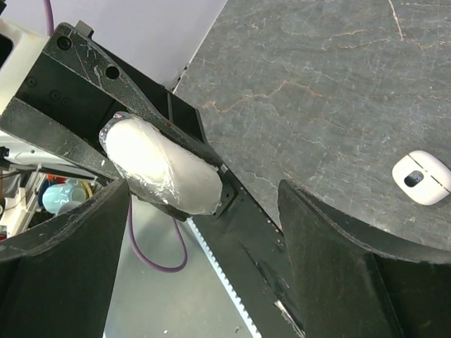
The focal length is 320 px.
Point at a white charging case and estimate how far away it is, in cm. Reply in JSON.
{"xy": [420, 174], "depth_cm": 32.3}
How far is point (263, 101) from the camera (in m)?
0.541
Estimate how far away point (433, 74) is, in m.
0.361
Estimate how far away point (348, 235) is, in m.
0.083
